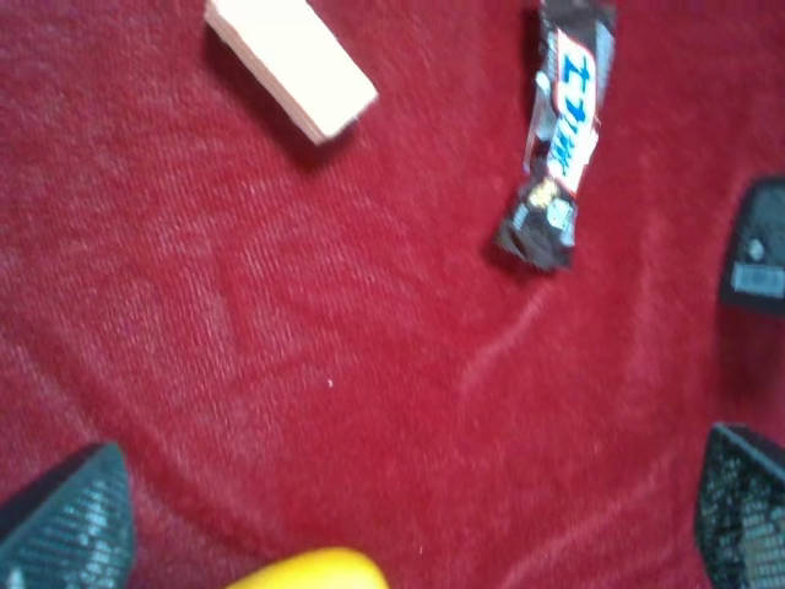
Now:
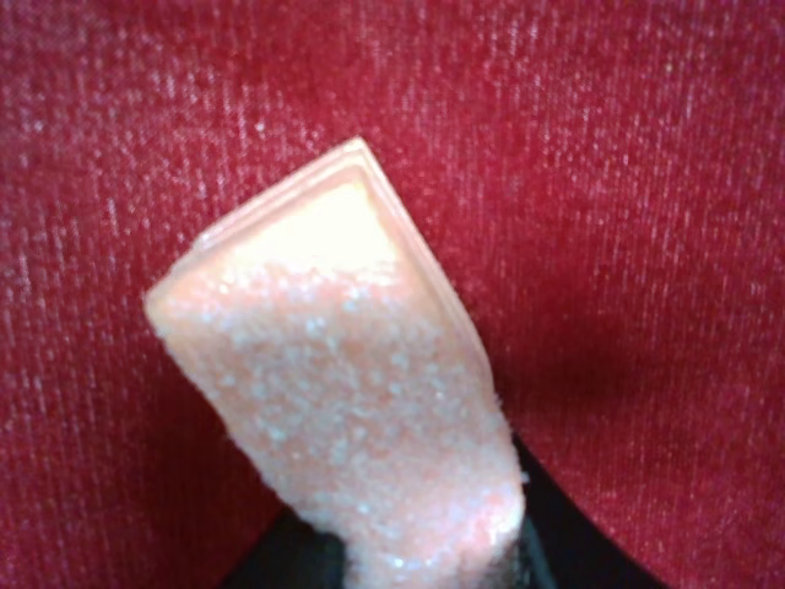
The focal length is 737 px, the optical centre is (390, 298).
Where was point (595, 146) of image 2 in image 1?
out of view
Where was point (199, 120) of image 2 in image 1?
out of view
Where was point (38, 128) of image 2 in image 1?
out of view
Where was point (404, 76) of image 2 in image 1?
out of view
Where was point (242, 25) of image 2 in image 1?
out of view
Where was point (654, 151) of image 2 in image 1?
out of view
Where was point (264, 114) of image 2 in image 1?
out of view
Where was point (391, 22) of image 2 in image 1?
out of view
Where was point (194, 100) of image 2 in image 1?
out of view
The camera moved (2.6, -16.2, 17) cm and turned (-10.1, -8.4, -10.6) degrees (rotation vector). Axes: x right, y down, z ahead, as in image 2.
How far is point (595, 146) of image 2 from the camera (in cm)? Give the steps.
In image 1: out of view, so can't triangulate
Depth by eye ≈ 10.8 cm
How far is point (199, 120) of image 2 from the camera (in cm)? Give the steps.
In image 1: out of view, so can't triangulate
Depth by eye ≈ 10.5 cm
